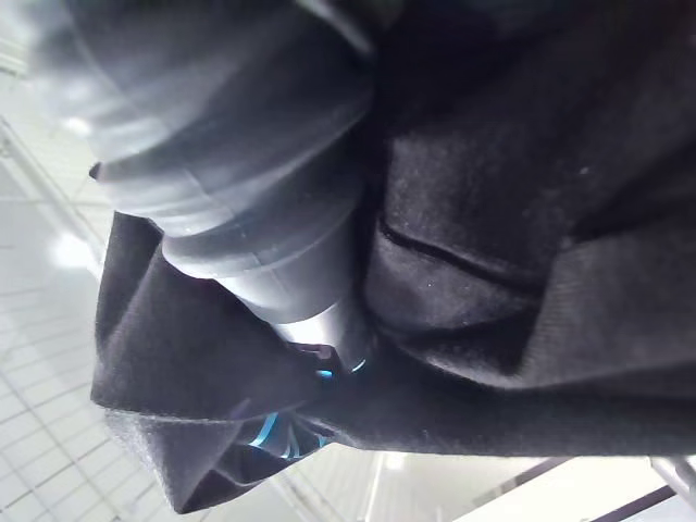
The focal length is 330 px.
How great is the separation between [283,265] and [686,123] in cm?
5.9

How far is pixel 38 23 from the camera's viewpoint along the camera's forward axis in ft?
0.119

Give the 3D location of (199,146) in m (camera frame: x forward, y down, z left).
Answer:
(0.048, -0.019, 0.020)

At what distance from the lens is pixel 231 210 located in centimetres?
5.5

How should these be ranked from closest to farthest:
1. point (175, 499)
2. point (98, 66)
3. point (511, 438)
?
point (98, 66), point (511, 438), point (175, 499)

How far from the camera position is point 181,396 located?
6.9 cm

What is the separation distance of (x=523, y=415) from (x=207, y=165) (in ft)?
0.228

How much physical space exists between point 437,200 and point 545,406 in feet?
0.135

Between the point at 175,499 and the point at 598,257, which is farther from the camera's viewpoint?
the point at 175,499

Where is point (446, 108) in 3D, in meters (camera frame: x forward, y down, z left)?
(0.055, -0.028, -0.018)

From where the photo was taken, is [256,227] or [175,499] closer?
[256,227]

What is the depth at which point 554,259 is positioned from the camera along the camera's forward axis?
5.1cm

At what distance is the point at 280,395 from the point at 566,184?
73 millimetres

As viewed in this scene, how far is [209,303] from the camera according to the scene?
0.071m

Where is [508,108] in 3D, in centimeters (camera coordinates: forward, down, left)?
(5.1, -2.6, -2.6)

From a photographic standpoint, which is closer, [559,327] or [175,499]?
[559,327]

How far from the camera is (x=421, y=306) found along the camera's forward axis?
2.47 inches

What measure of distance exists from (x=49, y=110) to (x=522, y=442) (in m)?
0.095

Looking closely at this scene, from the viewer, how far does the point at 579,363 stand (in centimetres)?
4.8

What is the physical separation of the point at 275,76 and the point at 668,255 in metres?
0.056

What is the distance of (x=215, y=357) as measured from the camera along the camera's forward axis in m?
0.073

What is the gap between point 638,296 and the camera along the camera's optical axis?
42 millimetres

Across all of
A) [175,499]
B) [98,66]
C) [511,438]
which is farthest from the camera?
[175,499]
